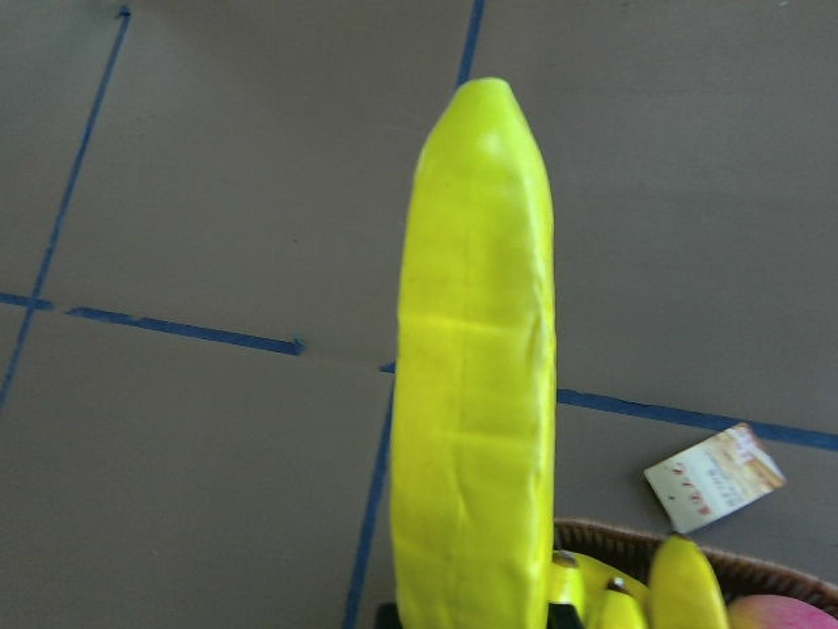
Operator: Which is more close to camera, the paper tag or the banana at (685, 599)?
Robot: The banana.
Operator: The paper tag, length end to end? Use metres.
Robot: around 0.071 meters
